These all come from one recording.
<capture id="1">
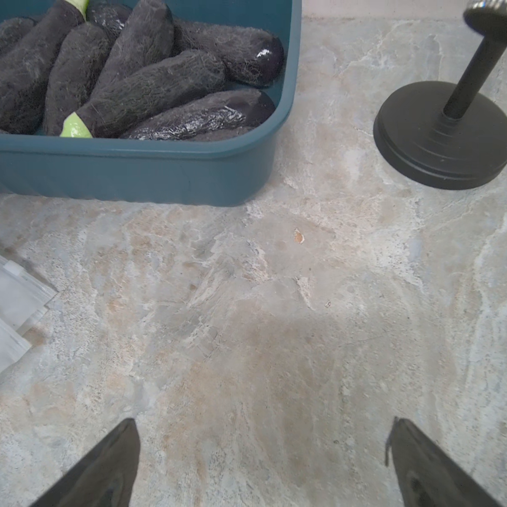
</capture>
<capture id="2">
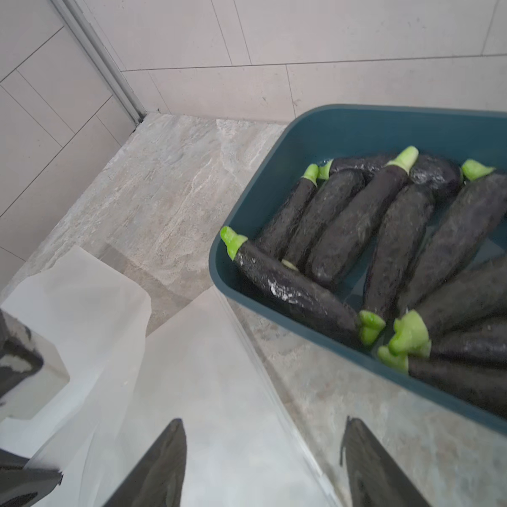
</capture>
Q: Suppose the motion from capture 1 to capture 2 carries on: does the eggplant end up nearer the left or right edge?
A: Right
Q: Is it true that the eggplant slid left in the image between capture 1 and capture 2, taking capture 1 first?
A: No
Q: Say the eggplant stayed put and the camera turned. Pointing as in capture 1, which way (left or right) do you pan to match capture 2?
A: Left
